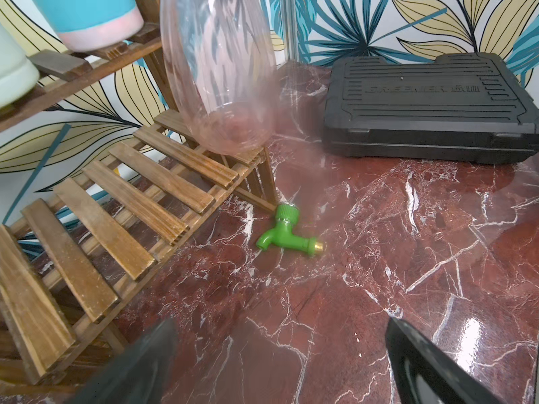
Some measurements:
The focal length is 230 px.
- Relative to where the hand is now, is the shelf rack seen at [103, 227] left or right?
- I'd say left.
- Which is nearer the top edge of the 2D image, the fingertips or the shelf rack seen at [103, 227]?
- The shelf rack seen at [103, 227] is nearer the top of the 2D image than the fingertips.
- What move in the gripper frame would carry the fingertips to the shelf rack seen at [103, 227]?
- Go 19.8 centimeters to the left, 5.1 centimeters down and 15.2 centimeters forward.
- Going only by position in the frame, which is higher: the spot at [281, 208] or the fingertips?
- The spot at [281, 208] is higher in the frame.
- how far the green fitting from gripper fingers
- I estimate 27.2 centimeters.
